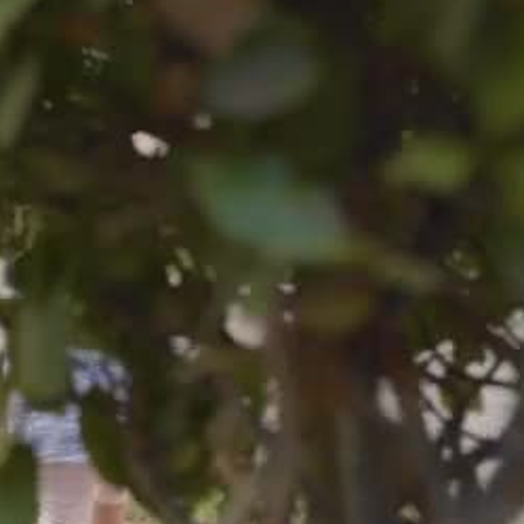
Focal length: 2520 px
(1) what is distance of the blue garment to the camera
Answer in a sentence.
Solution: The photo places the blue garment at a depth of 14.0 ft.
